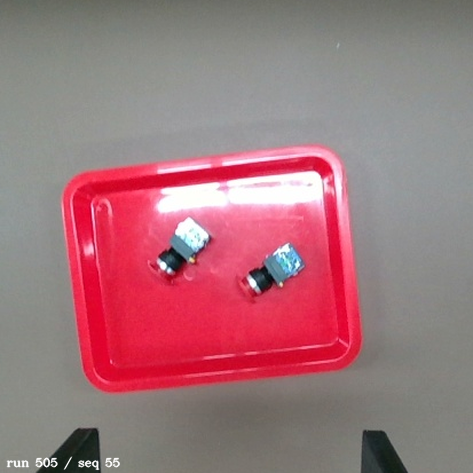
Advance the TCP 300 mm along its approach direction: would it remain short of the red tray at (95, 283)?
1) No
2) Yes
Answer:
2
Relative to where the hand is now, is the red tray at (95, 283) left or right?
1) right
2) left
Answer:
2
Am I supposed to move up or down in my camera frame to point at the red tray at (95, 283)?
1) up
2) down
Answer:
1
